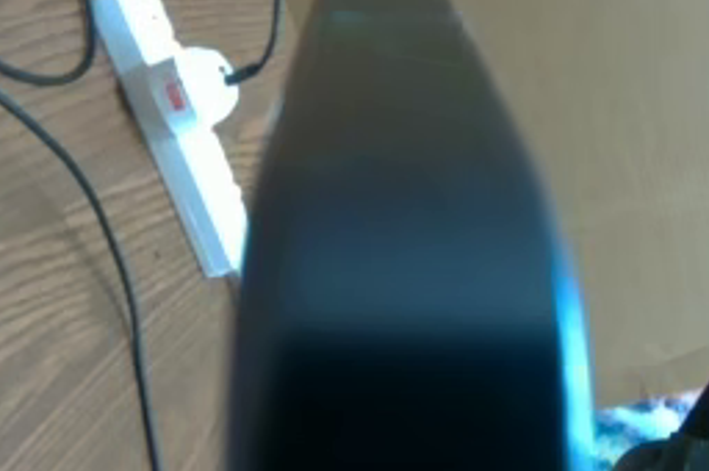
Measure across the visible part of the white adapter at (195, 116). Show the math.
Physical size ≈ 6.4 cm
Edges: (148, 138), (236, 99)
Size in the image = √((236 - 148)² + (138 - 99)²) = 96 px
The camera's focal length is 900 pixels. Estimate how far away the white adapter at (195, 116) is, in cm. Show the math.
Distance = focal length × physical size / size in the image = 900 × 6.4 / 96 = 60.0 cm
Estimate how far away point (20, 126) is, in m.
0.480
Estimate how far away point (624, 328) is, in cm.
100.6
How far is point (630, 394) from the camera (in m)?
1.029
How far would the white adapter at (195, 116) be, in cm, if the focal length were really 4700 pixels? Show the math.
Distance = focal length × physical size / size in the image = 4700 × 6.4 / 96 = 313.3 cm
